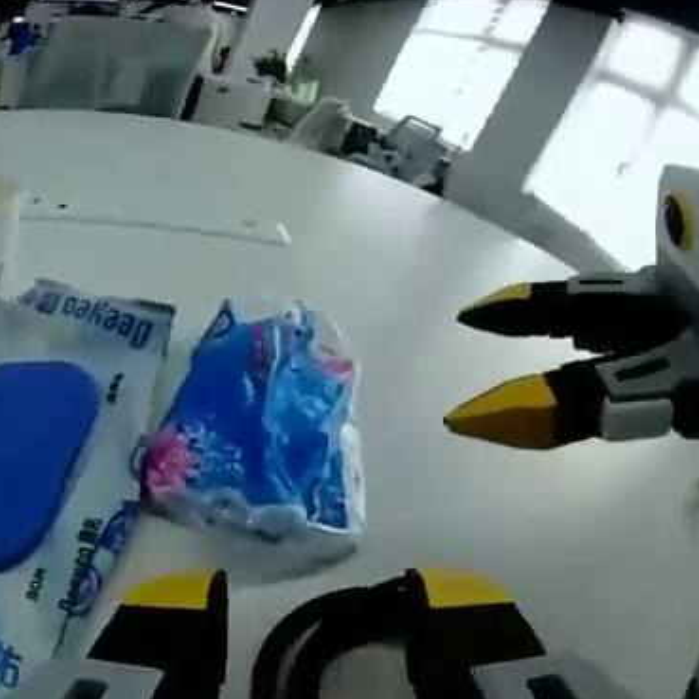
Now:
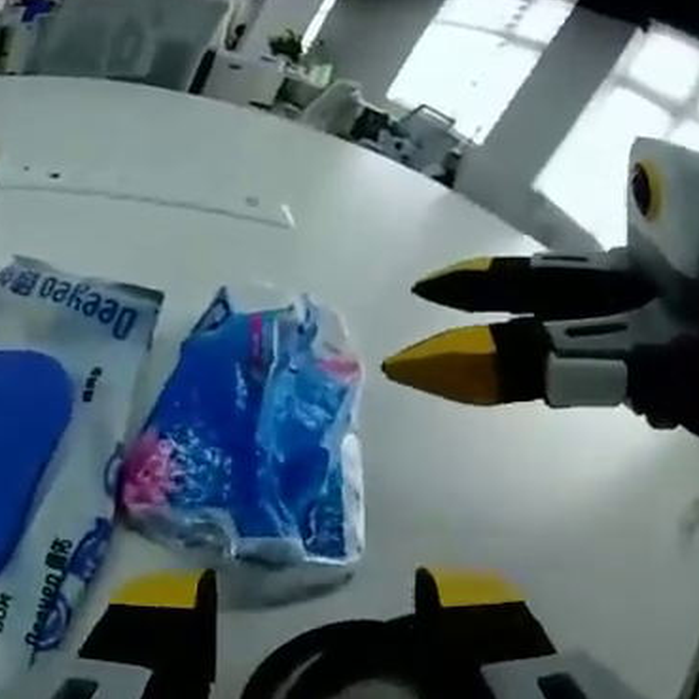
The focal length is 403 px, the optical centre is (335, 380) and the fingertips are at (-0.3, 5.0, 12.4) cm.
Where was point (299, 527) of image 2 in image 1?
[304, 502]
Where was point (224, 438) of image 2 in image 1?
[234, 429]
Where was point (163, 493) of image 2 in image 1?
[183, 477]
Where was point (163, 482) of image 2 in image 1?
[182, 468]
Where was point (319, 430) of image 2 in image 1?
[318, 418]
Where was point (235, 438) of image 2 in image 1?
[244, 428]
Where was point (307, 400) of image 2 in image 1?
[308, 394]
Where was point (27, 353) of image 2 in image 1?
[53, 363]
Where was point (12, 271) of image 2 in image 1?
[35, 293]
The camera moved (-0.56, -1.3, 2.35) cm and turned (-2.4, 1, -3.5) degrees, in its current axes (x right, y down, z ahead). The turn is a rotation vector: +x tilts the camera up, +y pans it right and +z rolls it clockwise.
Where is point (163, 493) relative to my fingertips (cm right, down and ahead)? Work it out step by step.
Same point in image 1: (183, 477)
Lens distortion: too large to triangulate
Depth: about 14.3 cm
Right of the camera: about -6.7 cm
Down from the camera: about 4.4 cm
From the fingertips = (right, down, depth) - fingertips = (-6.7, 4.4, 14.3) - (-0.3, 5.0, 12.4) = (-6.4, -0.6, 1.9) cm
Is that point where the fingertips would close? no
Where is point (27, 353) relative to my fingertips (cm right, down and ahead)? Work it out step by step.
Same point in image 1: (53, 363)
Lens distortion: large, but it mostly cancels out here
Without the rotation = (53, 363) rotated by (2.4, -1, 3.5) degrees = (43, 328)
Shift in y = 328 - 353 = -25 px
Pixels from centre = 328 - 380 = -52 px
Depth = (focal length * move down - pixels from centre * move ahead) / shift = (403 * (-1.3) - (-52) * 2.35) / (-25) = (-523.9 - (-122.2)) / (-25) = -401.7 / (-25) = 16.1 cm
Right of the camera: about -15.7 cm
Down from the camera: about -1.4 cm
From the fingertips = (right, down, depth) - fingertips = (-15.7, -1.4, 16.1) - (-0.3, 5.0, 12.4) = (-15.4, -6.4, 3.7) cm
Is that point where the fingertips would close? no
